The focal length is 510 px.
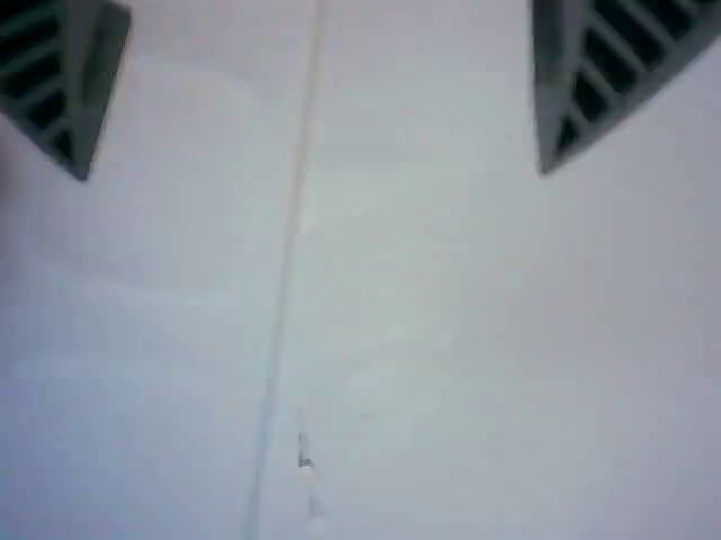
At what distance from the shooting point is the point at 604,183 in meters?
0.251

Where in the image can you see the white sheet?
[450, 370]

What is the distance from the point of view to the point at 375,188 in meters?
0.254

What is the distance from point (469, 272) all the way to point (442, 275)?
13 millimetres

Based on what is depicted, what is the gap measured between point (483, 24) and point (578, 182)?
3.75 inches

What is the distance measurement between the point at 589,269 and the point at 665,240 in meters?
0.039

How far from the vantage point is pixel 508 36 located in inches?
10.30

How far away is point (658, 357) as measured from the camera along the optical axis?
238mm

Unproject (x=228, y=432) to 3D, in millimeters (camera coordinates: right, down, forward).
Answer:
(-60, 74, 232)

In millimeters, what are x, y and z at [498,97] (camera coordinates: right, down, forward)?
(70, -88, 259)

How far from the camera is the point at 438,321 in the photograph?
0.248 meters

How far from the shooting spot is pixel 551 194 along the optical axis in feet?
0.823

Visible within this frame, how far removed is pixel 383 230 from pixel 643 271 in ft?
0.414

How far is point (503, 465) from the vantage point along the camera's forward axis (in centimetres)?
23.2

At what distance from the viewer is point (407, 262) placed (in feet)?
0.821
